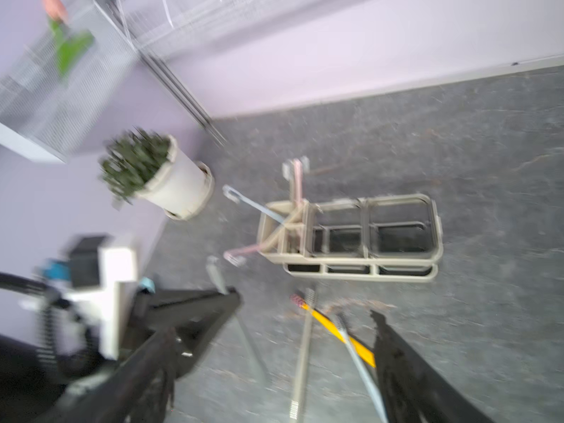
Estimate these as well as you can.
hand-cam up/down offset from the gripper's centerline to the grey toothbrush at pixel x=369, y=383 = down 0.25 m
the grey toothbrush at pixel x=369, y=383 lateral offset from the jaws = right 0.12 m
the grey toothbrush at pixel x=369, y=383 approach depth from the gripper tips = 0.12 m
